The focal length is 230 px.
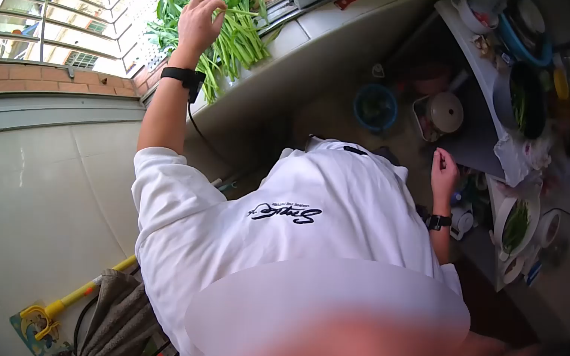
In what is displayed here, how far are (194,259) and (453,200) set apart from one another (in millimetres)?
1207

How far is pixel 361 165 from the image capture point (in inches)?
14.99

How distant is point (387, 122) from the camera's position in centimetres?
104.5

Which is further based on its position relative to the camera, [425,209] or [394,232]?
[425,209]

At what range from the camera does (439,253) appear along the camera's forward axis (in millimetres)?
404

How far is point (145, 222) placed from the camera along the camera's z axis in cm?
23.5

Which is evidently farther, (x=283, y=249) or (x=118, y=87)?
(x=118, y=87)

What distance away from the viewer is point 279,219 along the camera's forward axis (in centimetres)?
26.8

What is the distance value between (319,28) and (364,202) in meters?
0.422

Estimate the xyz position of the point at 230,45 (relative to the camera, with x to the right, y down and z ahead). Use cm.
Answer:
(-12.4, -31.1, 46.2)

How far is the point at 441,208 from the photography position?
1.436 ft

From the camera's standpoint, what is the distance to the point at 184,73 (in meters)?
0.346

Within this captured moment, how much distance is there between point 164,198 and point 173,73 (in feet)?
0.747

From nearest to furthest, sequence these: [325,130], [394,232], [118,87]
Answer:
[394,232] → [118,87] → [325,130]

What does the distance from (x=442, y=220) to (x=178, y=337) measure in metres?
0.542

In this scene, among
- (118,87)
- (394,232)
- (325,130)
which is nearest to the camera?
(394,232)

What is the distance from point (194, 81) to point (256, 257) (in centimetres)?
34.2

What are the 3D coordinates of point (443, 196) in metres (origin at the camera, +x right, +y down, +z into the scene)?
(0.365, 0.047, 0.437)

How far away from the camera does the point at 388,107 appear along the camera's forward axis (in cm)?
105.0

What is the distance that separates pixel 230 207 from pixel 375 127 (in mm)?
970

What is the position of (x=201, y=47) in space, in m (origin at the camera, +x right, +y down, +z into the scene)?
(-0.150, -0.239, 0.349)

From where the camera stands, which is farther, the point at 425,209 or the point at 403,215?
the point at 425,209

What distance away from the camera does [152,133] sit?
0.318 metres
